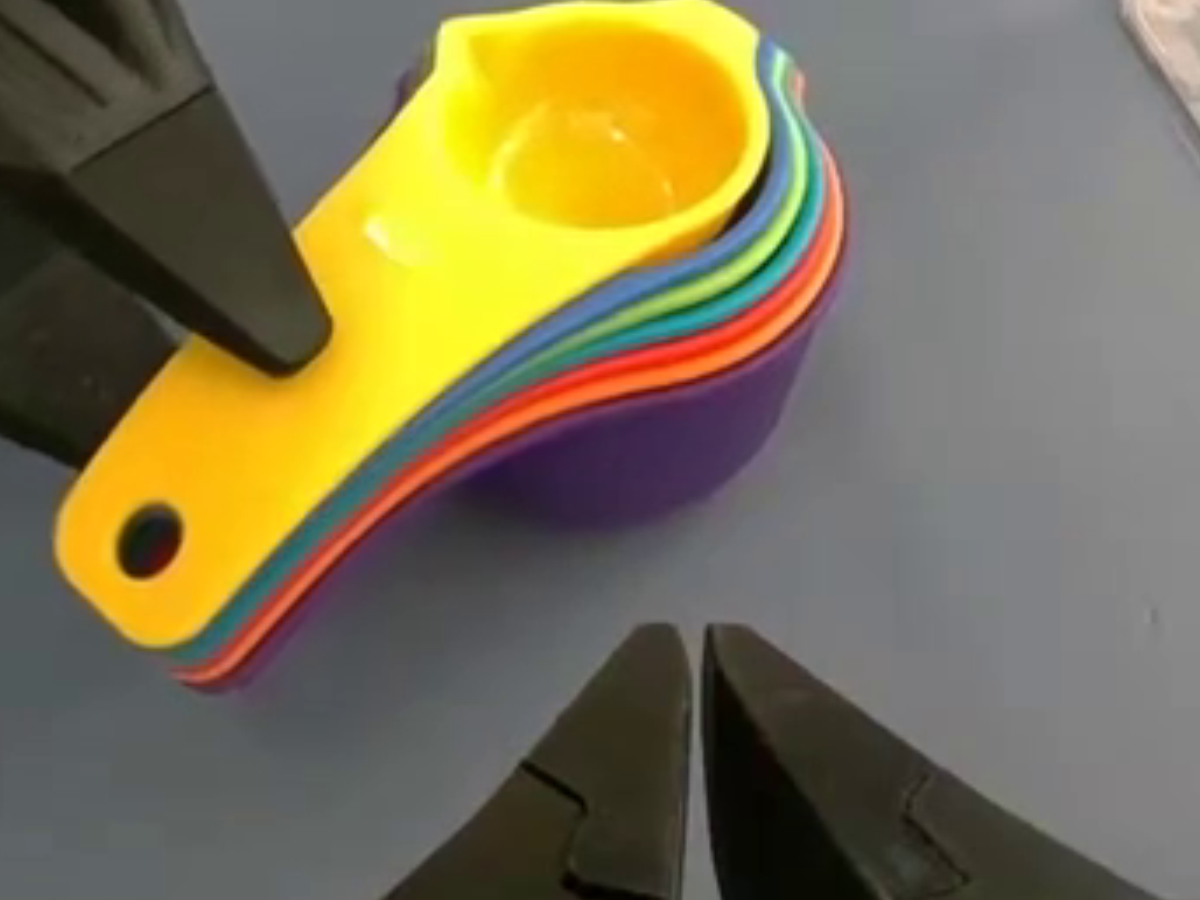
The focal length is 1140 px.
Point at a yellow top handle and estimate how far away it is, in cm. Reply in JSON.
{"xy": [351, 271], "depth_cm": 17.1}
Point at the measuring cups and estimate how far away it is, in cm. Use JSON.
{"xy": [547, 257], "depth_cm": 17.3}
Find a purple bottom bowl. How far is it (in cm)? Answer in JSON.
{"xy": [666, 446], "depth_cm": 20.4}
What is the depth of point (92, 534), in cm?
16.3
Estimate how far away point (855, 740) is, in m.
0.080
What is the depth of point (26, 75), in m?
0.138
